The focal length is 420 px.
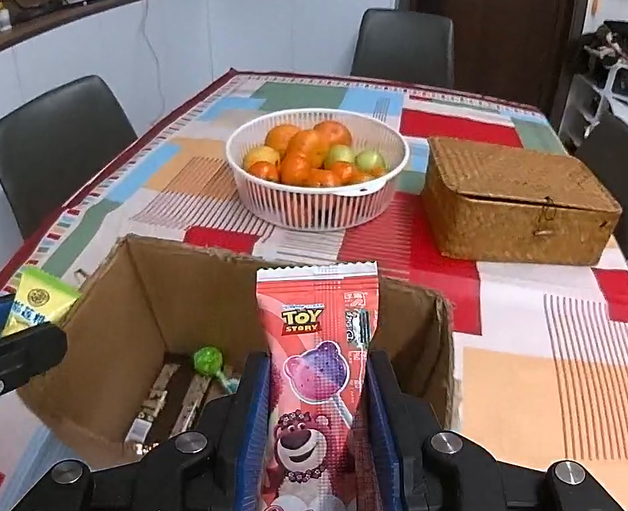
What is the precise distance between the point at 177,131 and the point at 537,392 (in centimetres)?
75.7

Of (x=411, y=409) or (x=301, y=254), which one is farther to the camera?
(x=301, y=254)

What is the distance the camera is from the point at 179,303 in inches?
12.55

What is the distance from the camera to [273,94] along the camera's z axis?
958 mm

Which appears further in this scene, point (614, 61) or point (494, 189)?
point (614, 61)

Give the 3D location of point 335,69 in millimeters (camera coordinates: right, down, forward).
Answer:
(101, -871, 1831)

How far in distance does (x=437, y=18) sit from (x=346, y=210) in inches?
52.29

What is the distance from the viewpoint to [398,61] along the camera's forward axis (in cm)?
146.7

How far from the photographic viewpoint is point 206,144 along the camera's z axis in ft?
2.43

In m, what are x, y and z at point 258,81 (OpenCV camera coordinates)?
(-0.146, -0.457, 1.032)

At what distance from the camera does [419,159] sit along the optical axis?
0.70 meters

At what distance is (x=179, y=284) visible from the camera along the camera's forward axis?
0.30 m

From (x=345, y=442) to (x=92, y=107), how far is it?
1.01 meters

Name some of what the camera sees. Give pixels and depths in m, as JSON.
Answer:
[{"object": "green lollipop", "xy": [207, 361], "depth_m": 0.333}, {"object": "long pink Lotso lollipop packet", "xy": [315, 436], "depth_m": 0.099}]

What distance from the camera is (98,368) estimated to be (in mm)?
266

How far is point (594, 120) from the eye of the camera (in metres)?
1.63

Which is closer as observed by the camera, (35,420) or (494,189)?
(35,420)
